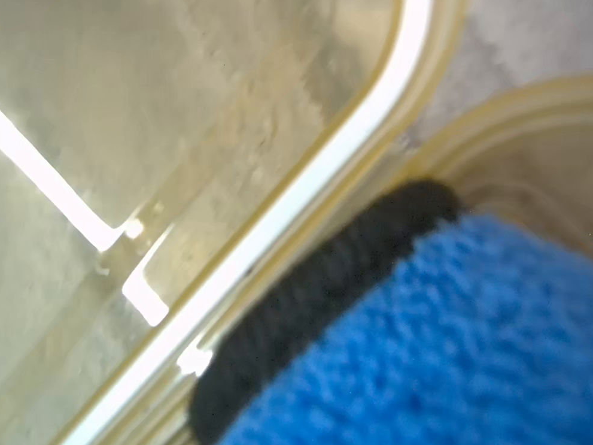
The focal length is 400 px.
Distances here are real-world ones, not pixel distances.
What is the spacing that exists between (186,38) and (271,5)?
3.1 centimetres

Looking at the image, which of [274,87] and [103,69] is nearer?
[274,87]

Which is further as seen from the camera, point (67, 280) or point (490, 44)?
point (67, 280)

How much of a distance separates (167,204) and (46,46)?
76 mm

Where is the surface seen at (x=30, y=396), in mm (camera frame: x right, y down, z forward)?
(-97, 58, 158)

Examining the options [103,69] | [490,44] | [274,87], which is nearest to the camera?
[490,44]

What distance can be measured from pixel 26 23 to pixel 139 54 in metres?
0.06

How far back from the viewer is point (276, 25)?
4.55 inches

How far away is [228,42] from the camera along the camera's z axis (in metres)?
0.12

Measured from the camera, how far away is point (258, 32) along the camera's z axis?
11.8 centimetres

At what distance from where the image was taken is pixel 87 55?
14.0 centimetres

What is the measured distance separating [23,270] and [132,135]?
6.7cm

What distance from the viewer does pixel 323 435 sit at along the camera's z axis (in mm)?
55

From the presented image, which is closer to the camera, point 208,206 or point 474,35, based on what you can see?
point 474,35

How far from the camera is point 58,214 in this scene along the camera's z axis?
14.9 centimetres

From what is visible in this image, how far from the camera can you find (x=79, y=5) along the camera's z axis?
140 millimetres

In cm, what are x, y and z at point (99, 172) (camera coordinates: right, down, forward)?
(-6.9, -1.7, 14.2)

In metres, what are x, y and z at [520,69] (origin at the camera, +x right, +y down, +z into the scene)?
(0.057, -0.036, 0.096)

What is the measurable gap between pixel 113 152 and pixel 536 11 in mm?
134

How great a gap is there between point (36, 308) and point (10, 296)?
0.01 m

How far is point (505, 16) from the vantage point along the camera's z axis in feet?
0.31

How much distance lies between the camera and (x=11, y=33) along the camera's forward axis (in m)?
0.15

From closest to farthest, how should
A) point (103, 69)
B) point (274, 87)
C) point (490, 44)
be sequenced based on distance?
point (490, 44) → point (274, 87) → point (103, 69)
